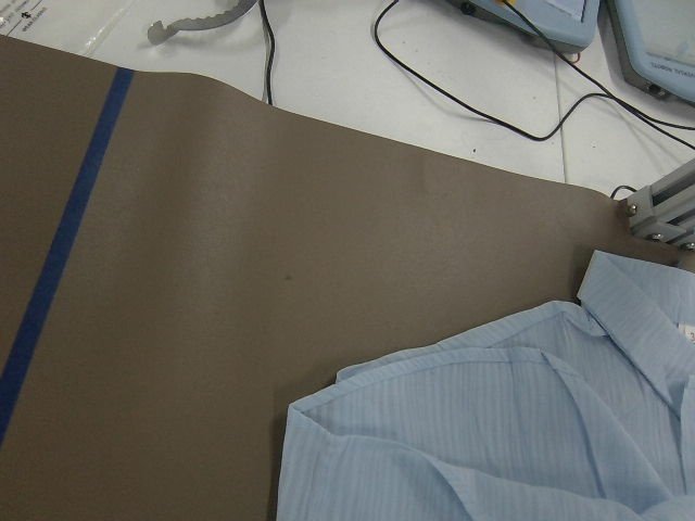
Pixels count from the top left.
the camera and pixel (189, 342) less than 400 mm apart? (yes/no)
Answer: yes
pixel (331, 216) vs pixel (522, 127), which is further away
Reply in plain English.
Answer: That's pixel (522, 127).
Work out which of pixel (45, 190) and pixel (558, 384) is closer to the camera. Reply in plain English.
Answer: Looks like pixel (45, 190).
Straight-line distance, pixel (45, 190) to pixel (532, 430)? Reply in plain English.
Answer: The distance is about 307 mm.
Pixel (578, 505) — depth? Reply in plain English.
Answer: Looks like 290 mm.
